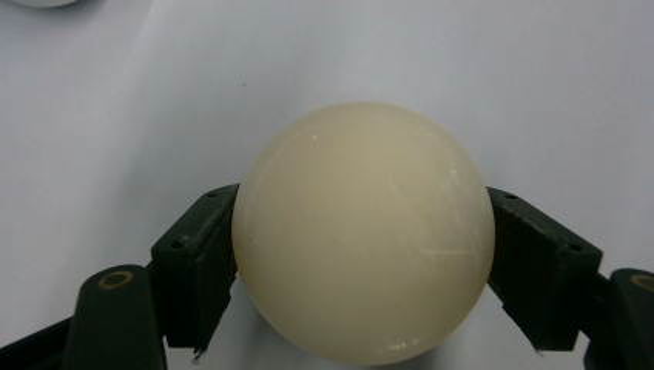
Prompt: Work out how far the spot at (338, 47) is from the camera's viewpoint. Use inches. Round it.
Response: roughly 5 inches

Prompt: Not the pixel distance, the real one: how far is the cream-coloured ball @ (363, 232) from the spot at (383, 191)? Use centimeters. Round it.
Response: roughly 1 centimeter

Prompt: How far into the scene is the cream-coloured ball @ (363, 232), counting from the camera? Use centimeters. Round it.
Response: roughly 7 centimeters

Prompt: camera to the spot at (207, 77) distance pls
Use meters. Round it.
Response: roughly 0.12 meters

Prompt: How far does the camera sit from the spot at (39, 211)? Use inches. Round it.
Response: roughly 4 inches

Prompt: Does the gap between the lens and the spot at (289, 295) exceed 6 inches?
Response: no

